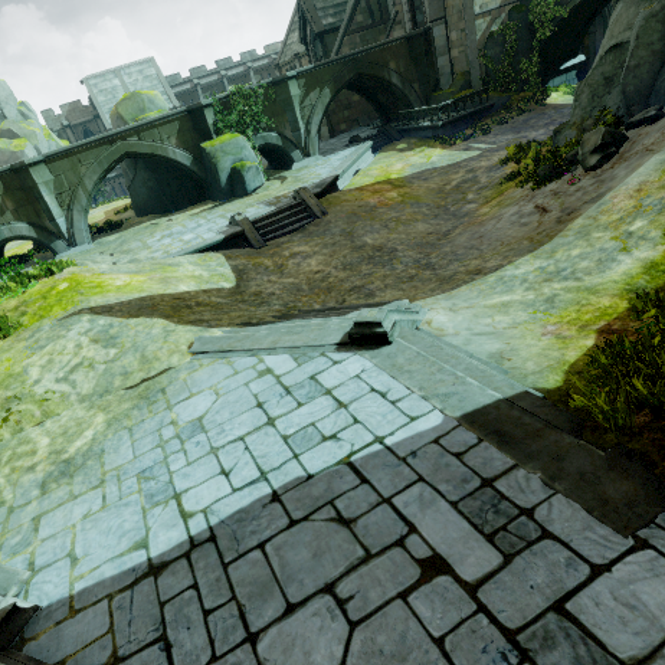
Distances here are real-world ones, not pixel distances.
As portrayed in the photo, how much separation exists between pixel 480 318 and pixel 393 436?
13.6 ft

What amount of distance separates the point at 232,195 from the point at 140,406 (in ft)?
62.0

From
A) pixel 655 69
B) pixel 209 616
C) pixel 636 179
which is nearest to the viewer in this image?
pixel 209 616

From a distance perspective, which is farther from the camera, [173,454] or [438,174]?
[438,174]

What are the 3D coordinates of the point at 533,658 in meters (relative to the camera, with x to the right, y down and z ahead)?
(1.41, 2.33, 3.50)

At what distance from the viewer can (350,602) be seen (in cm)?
410

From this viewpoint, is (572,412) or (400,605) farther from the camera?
(572,412)

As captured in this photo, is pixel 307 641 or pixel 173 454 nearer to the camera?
pixel 307 641

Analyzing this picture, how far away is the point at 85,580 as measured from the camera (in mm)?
4883

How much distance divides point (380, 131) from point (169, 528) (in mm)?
30321

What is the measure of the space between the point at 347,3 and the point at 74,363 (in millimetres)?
36699

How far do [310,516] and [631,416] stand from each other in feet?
10.6

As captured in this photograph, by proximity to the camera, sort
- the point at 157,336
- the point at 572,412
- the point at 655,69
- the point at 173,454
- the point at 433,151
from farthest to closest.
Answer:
the point at 433,151 → the point at 655,69 → the point at 157,336 → the point at 173,454 → the point at 572,412

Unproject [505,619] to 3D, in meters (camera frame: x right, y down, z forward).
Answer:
(1.31, 2.21, 3.75)

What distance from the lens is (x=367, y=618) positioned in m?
3.96

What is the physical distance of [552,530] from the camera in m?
4.31

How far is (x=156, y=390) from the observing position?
8.18m

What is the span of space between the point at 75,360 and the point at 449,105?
999 inches

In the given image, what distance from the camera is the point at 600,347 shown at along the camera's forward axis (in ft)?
20.9

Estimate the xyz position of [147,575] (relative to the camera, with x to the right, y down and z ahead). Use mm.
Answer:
(-1989, 2588, 4772)

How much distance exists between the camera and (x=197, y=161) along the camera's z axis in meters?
24.9

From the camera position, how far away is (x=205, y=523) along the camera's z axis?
205 inches
